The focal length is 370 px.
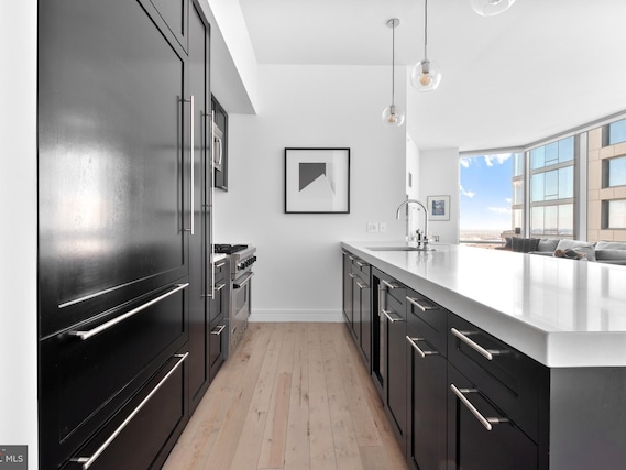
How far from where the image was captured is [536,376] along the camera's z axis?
65 centimetres

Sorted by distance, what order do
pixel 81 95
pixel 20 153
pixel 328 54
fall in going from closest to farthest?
1. pixel 20 153
2. pixel 81 95
3. pixel 328 54

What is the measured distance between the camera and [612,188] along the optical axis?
624 cm

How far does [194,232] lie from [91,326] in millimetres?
924

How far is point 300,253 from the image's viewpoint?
13.2 feet

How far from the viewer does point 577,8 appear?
122 inches

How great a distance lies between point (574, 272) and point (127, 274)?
157 centimetres

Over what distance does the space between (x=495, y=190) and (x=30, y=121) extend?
365 inches

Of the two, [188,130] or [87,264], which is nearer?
[87,264]

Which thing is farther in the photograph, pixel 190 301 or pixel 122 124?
pixel 190 301

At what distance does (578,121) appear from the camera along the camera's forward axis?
6.36 metres

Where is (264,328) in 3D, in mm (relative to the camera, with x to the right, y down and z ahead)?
(-485, 933, 3719)

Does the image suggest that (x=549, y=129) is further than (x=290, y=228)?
Yes

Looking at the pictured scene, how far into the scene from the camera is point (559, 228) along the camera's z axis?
23.7 feet

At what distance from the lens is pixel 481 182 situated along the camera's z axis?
8.88 m

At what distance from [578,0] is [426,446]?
138 inches

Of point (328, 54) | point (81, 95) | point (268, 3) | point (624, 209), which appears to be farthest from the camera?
point (624, 209)

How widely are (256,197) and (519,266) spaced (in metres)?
2.87

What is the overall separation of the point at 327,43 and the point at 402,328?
118 inches

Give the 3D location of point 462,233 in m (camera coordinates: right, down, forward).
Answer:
(3.55, -0.03, 8.99)

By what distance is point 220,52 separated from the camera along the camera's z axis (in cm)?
264

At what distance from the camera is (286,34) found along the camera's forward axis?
11.2 ft

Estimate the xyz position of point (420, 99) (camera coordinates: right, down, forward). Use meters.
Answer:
(1.53, -1.92, 5.35)
